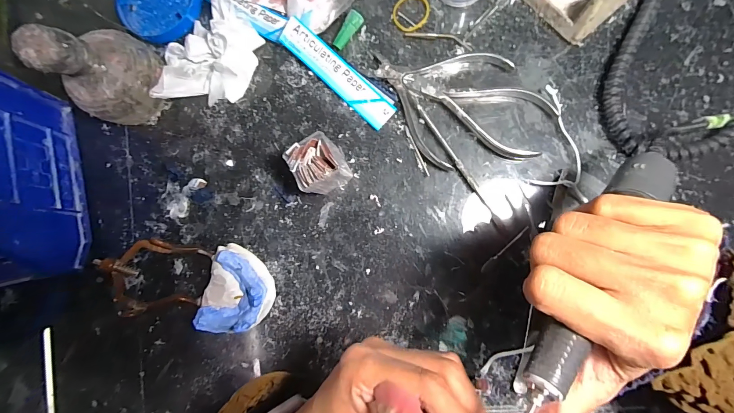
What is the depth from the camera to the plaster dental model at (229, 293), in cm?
28.3
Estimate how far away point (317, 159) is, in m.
0.249
